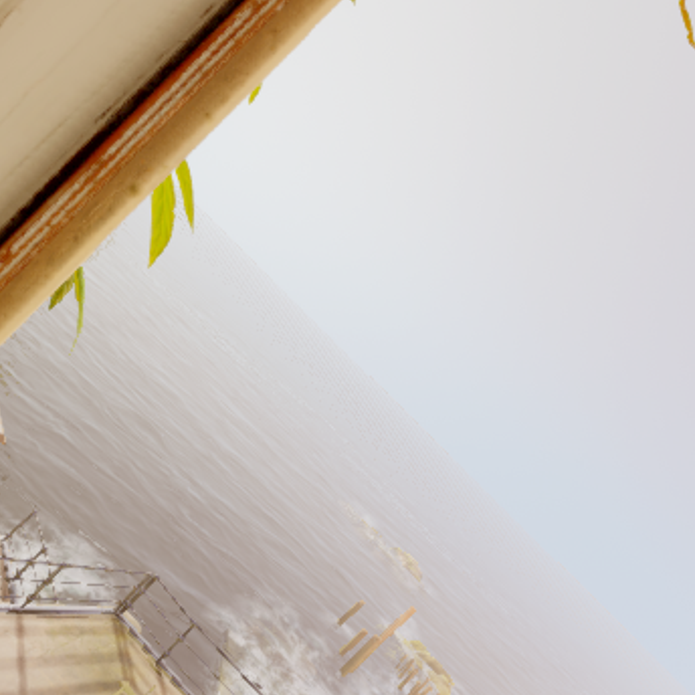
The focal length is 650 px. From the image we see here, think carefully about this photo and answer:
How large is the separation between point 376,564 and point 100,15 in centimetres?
6975

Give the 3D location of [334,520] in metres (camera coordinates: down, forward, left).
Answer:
(18.64, 67.68, 1.19)

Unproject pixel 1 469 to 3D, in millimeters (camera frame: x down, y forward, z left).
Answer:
(5380, 28415, 14644)

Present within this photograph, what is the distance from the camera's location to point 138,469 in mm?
39456

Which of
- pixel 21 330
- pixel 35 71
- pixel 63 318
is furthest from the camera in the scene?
pixel 63 318

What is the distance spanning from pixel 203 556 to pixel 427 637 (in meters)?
31.1

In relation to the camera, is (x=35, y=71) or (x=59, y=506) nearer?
(x=35, y=71)

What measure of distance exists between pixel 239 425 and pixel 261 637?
1522 inches

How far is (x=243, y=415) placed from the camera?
75.1 meters

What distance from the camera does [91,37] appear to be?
54 centimetres

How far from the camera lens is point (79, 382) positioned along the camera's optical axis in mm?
43895

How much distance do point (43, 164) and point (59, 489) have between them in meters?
33.5

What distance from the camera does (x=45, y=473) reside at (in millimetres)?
30902

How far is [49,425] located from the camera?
35393 millimetres

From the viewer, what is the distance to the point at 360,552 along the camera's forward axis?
213 ft

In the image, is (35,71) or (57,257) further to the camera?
(57,257)

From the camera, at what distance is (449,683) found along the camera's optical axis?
4791 centimetres

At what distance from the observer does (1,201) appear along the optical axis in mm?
580

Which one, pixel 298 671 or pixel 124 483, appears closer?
pixel 298 671

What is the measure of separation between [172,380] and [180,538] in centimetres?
2884

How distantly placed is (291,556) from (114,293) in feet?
132

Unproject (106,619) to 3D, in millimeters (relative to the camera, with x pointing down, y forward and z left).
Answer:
(4871, 11464, 4237)

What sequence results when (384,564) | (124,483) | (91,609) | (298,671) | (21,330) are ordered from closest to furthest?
1. (91,609)
2. (298,671)
3. (124,483)
4. (21,330)
5. (384,564)
